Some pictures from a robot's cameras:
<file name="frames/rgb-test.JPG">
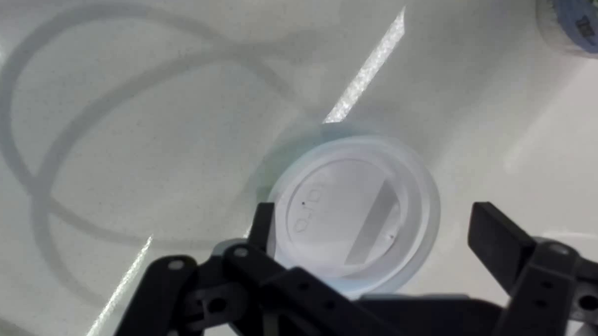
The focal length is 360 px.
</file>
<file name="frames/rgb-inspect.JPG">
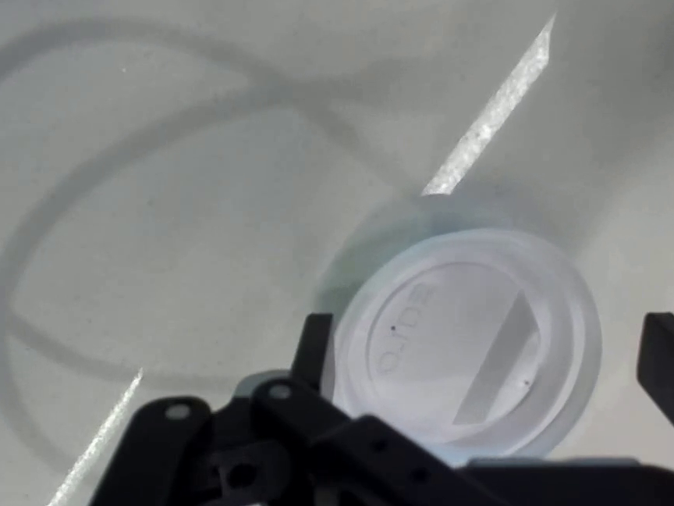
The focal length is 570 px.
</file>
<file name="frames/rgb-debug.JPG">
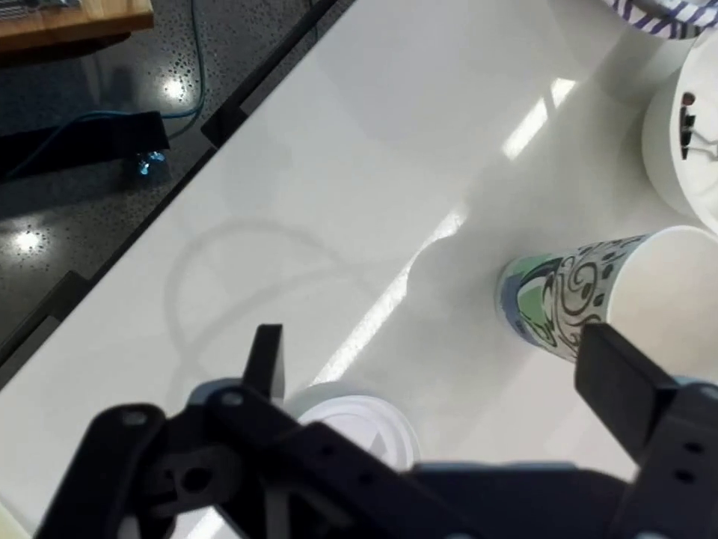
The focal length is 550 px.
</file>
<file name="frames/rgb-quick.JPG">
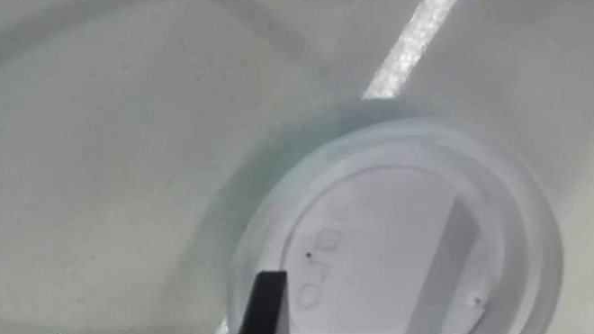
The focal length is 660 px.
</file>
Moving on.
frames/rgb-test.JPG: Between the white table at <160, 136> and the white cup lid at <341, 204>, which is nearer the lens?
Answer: The nearer one is the white table.
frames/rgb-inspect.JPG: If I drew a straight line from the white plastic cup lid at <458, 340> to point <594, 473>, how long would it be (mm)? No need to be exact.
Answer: About 102 mm apart.
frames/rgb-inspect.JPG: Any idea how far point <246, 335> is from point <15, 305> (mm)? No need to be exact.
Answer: They're about 65 mm apart.
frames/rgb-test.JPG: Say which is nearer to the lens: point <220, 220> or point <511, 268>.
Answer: Looks like point <511, 268>.
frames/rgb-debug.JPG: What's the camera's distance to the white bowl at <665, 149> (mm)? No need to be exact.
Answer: Looks like 341 mm.
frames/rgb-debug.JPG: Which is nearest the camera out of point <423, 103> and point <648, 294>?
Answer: The closer one is point <648, 294>.
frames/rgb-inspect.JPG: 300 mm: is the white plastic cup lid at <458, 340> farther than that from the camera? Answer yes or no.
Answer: No
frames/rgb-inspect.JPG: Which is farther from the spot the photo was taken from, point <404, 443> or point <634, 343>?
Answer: Point <634, 343>, by depth.
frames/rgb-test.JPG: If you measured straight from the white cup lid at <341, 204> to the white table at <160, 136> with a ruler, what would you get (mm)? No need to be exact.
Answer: About 93 mm, straight-line.
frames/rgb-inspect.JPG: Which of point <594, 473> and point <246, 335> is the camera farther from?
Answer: Point <246, 335> is deeper.
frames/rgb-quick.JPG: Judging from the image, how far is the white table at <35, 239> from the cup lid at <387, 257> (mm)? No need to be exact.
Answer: The distance is about 91 mm.
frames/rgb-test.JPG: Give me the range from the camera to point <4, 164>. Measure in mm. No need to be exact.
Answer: 152 mm, roughly.
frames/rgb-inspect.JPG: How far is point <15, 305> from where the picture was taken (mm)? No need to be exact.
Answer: Point <15, 305> sits about 172 mm away.
